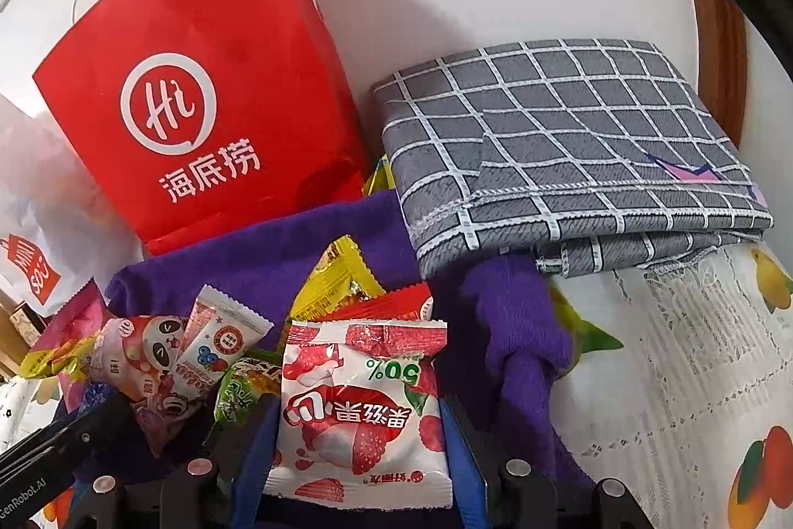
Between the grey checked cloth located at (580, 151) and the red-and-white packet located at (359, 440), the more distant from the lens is the grey checked cloth.
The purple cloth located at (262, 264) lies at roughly 0.26 meters from the camera.
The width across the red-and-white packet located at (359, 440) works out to 0.05 meters.
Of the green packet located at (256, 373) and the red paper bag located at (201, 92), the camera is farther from the red paper bag.
